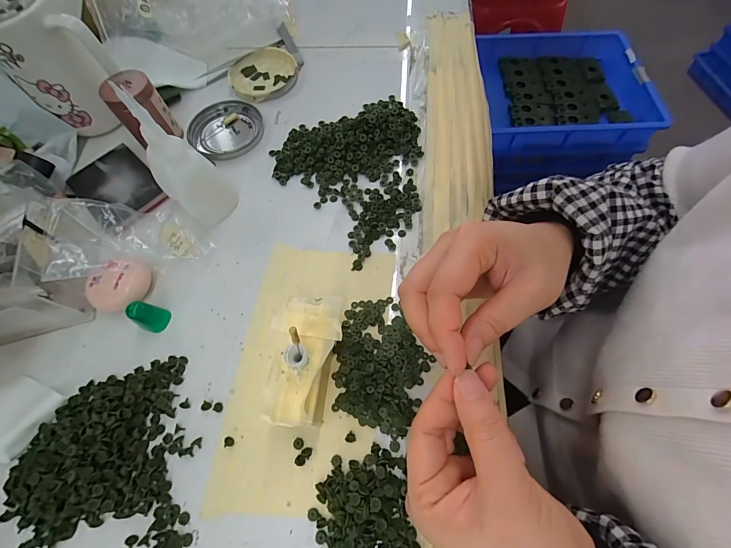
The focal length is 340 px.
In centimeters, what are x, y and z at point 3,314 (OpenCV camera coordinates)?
(-26.9, 3.0, 25.1)

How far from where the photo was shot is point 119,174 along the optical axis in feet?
1.126

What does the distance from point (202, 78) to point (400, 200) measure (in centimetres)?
29.4

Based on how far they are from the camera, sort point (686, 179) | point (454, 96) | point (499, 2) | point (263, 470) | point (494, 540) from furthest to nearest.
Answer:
point (499, 2) → point (454, 96) → point (686, 179) → point (263, 470) → point (494, 540)

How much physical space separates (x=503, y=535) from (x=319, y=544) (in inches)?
4.68

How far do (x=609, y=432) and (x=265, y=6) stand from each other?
0.572 m

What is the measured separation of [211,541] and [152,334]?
0.154m

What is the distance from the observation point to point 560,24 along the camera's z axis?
1093 millimetres

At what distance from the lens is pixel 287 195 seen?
0.329 metres

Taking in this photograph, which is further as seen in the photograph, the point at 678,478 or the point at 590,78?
the point at 590,78

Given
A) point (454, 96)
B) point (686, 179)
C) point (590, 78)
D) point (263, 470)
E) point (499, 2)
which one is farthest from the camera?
point (499, 2)

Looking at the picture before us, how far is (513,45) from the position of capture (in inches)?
37.10

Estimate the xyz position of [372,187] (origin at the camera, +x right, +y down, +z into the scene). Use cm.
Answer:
(0.7, -8.4, 32.8)

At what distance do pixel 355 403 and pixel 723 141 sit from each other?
34.8 centimetres

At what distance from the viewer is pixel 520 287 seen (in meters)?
0.193

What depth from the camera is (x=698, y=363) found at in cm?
18.5

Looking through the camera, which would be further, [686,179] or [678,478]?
[686,179]

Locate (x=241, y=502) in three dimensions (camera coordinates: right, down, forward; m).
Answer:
(-0.082, 0.150, 0.222)

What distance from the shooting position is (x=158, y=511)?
0.220 metres

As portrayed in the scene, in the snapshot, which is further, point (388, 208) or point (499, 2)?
point (499, 2)

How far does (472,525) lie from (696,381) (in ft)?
0.472

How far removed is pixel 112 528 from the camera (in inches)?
8.61

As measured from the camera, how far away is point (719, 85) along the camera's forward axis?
131.7cm
